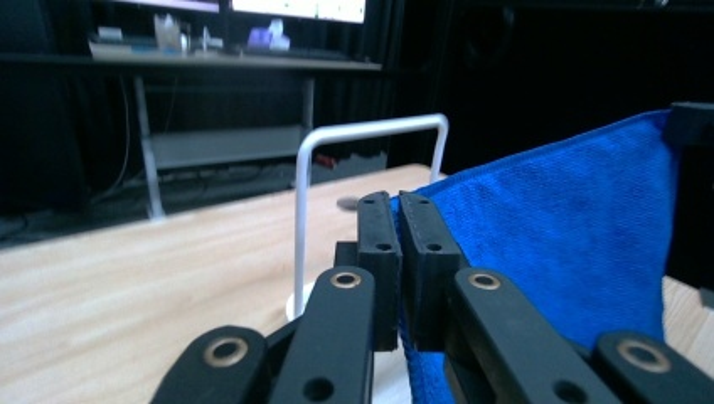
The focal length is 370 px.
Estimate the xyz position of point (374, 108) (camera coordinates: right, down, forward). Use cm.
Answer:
(12.5, -67.9, 264.4)

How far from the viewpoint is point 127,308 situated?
343 mm

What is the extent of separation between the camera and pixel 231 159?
175.2cm

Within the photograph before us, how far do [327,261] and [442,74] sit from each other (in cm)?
128.9

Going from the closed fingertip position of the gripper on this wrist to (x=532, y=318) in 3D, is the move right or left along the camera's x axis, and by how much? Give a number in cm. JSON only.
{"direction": "right", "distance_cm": 1.9}

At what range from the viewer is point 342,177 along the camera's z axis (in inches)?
92.23

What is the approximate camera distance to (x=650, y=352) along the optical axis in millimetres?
54

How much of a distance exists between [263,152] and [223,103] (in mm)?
401

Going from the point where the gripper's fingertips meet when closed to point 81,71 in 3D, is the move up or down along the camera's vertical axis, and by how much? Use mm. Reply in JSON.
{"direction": "up", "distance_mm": 315}

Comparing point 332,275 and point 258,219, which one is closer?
point 332,275

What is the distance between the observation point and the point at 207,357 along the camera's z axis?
2.15 inches

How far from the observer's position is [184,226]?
0.479 meters

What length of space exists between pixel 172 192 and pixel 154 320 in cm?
172.9

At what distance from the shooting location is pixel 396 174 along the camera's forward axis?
720 millimetres

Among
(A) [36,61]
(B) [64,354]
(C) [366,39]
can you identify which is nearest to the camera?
(B) [64,354]

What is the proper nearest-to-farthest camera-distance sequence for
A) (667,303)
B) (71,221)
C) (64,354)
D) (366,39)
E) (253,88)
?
(64,354)
(667,303)
(71,221)
(253,88)
(366,39)

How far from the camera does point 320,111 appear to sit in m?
2.404

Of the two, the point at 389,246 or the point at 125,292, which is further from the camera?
the point at 125,292

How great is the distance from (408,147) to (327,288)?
1.665m

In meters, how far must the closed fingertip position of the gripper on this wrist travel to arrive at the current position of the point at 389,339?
0.039

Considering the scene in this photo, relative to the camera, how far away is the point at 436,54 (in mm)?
1489

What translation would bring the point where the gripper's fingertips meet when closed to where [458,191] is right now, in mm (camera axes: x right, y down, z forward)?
(35, -12, 48)

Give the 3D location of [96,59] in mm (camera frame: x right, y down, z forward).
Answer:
(-627, -344, 872)

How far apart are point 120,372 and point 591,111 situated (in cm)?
132.8

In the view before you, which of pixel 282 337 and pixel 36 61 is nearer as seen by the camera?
pixel 282 337

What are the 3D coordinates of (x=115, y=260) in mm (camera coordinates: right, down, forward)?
(-268, 64, 403)

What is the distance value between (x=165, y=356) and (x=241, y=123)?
1923mm
